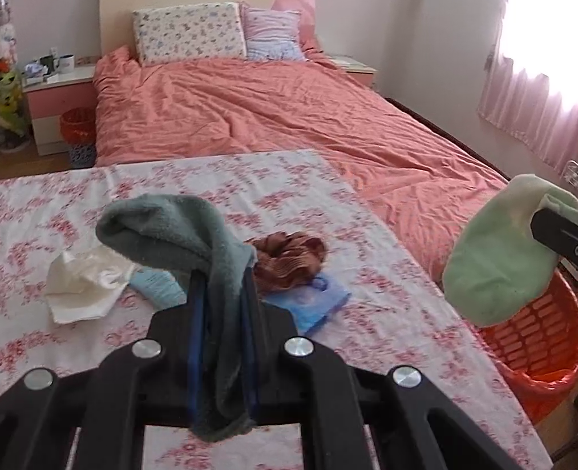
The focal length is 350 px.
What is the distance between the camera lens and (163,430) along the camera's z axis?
0.218 meters

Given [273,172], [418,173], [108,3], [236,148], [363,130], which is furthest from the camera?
[108,3]

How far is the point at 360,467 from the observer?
5.0 centimetres

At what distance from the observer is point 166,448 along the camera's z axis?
0.208m

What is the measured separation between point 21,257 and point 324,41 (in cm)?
276.2

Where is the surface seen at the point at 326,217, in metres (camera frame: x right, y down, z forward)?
(0.048, -0.022, 0.452)

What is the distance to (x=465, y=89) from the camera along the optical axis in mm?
2471

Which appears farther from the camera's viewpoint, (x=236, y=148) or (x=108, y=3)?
(x=108, y=3)

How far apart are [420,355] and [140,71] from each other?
1.777 meters

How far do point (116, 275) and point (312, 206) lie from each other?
266 mm

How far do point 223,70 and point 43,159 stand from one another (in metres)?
1.183

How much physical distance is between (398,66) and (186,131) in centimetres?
264.3

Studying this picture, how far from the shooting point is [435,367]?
0.992 feet

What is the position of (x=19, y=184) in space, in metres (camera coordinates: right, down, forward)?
(-0.378, -0.064, 0.385)

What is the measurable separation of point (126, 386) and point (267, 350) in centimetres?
3.3

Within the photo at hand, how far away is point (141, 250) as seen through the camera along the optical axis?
125mm

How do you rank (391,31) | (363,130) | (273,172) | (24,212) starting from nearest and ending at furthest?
(24,212) → (273,172) → (363,130) → (391,31)

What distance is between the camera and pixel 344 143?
1.265 meters

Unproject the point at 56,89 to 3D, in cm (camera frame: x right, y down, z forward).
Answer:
(-122.7, -77.1, 145.6)

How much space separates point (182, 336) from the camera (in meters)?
0.083

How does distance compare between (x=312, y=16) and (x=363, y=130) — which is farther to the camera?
(x=312, y=16)

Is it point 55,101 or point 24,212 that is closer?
point 24,212

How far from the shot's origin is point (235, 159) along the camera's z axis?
524 millimetres
